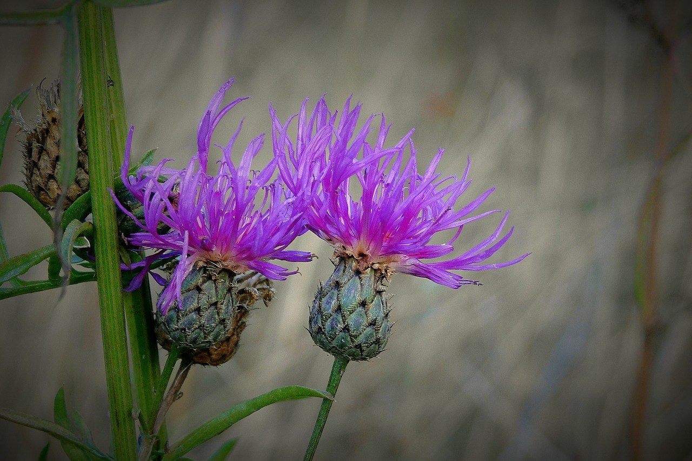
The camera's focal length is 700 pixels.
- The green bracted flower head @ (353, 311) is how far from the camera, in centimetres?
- Roughly 13.8 cm from the viewpoint.
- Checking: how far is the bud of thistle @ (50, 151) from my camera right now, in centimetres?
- 12.6 cm.
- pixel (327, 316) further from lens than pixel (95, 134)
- Yes.
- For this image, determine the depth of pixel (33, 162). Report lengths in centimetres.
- Depth: 12.7 cm.
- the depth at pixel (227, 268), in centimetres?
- The camera is 13.3 cm from pixel (227, 268).
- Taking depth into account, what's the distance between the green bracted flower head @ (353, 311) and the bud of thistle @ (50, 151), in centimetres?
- roughly 6.4 cm
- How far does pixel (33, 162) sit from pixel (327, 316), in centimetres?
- Just about 6.2 cm.
